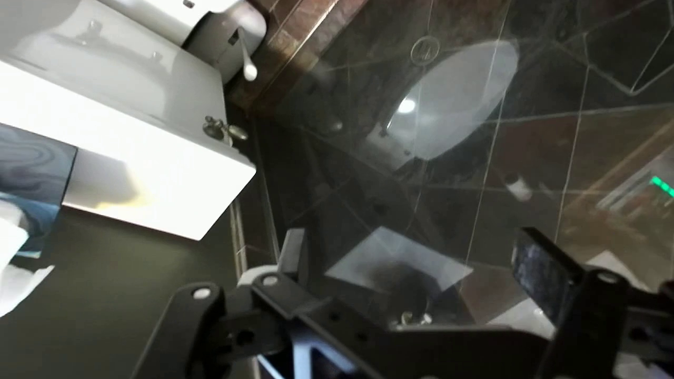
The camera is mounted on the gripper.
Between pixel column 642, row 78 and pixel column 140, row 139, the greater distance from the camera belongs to pixel column 140, row 139.
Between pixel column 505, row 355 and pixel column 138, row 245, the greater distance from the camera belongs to pixel column 138, row 245.
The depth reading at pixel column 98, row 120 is 55.5cm.
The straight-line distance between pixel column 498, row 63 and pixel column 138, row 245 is 68.2cm.
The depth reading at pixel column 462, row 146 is 62.9cm.
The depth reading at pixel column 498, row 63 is 61.9cm.
